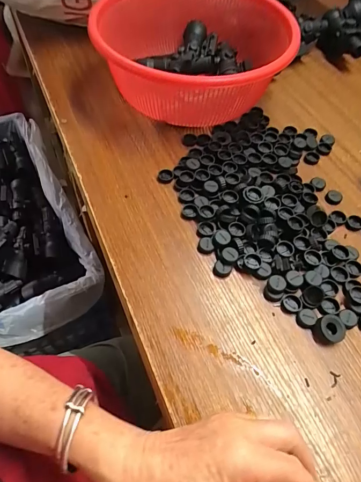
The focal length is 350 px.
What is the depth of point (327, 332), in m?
0.367
